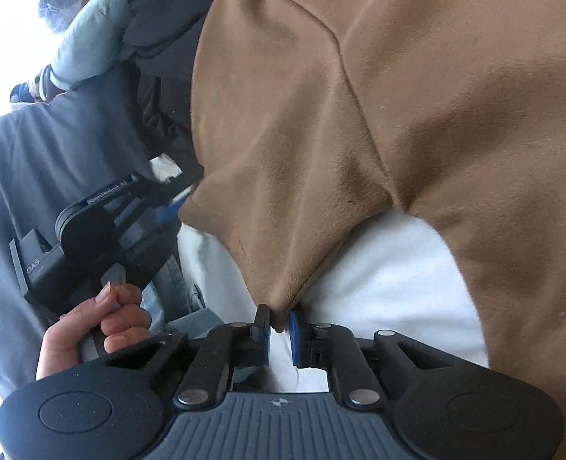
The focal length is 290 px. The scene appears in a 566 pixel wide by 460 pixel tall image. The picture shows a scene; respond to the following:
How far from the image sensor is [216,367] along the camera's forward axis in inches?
2.62

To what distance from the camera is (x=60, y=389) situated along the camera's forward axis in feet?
0.146

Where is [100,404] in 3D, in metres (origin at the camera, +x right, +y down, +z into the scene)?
(-0.040, 0.037, 0.044)

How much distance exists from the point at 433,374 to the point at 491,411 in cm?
2.0

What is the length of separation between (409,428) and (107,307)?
21.5cm

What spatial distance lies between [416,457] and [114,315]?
0.219 m

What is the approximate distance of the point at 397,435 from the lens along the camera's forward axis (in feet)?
0.136

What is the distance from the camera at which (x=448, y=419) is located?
0.042 meters

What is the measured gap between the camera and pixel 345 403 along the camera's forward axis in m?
0.053

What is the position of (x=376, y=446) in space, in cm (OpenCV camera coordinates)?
(1.7, 3.9, 3.9)

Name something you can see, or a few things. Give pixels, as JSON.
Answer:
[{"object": "brown garment", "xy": [421, 115]}, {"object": "white bedding", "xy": [382, 272]}]

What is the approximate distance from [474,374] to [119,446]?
0.268 ft

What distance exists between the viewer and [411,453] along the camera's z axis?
3.6 centimetres

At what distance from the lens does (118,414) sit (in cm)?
4.3

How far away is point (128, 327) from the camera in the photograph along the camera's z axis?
0.626 ft
